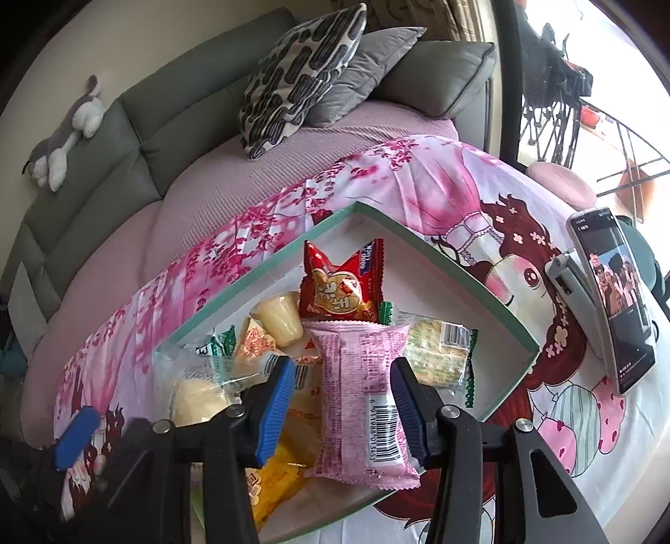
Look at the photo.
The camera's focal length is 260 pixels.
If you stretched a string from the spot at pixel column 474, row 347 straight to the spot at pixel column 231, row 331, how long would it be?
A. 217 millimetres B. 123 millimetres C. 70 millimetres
A.
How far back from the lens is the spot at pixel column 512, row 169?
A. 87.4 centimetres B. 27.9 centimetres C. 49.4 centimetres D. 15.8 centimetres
B.
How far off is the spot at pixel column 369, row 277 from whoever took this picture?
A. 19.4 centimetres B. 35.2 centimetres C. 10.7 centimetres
A.
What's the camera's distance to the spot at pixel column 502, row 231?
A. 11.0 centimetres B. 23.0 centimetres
B.
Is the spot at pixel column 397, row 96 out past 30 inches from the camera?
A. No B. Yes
A.
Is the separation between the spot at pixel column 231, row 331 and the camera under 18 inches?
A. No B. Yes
B.
